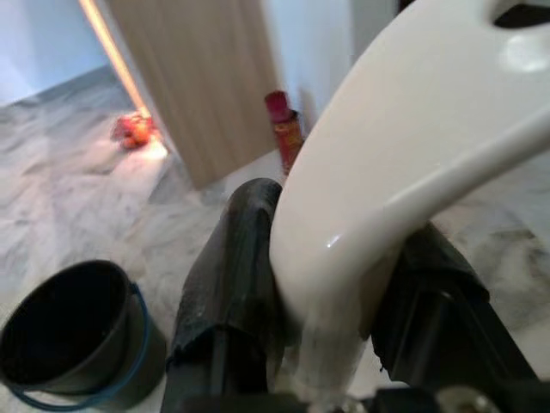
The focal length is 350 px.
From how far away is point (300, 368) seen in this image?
78mm

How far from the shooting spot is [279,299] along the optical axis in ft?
0.213

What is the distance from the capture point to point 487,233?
94.2 cm

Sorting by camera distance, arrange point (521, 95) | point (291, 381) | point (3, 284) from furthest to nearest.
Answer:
point (3, 284)
point (291, 381)
point (521, 95)

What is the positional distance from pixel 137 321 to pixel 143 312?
2.5 cm

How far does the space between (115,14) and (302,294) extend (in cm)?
109.9

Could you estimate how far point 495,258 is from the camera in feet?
2.919

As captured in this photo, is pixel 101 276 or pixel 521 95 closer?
pixel 521 95

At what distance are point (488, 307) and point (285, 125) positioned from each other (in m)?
1.122

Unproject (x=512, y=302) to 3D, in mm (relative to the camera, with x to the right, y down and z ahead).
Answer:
(558, 238, 826)

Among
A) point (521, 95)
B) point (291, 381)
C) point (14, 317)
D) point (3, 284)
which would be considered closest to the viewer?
point (521, 95)

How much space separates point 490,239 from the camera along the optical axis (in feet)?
3.045

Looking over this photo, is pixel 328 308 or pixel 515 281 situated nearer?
pixel 328 308

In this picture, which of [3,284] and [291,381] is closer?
[291,381]

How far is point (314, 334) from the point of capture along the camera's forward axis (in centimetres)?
6.7

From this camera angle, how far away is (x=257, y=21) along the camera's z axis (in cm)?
112.9

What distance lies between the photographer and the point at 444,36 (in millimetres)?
61

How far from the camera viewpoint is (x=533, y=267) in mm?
860

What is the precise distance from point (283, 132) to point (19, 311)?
867 mm

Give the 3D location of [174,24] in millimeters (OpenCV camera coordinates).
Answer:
(-301, -516, 1006)

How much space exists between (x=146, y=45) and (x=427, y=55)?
3.632ft

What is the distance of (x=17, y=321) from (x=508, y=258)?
1181 millimetres

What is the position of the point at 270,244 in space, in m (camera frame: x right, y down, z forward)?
(-0.001, 0.008, 0.066)
